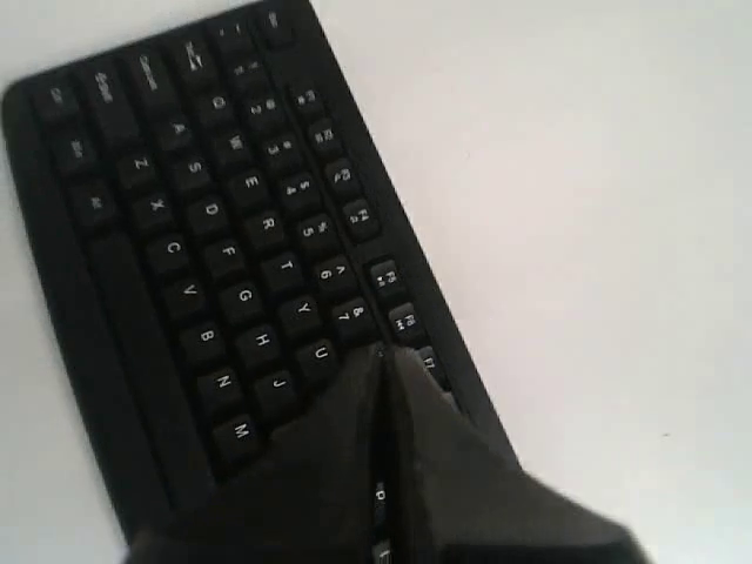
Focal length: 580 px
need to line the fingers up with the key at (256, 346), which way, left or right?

left

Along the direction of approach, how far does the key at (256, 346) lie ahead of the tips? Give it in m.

around 0.097 m

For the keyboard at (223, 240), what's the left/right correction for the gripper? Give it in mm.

left: 61 mm

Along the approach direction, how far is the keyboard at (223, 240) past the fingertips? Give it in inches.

around 4.7 in

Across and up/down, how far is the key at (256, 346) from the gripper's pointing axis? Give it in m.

left: 0.046 m, down: 0.036 m

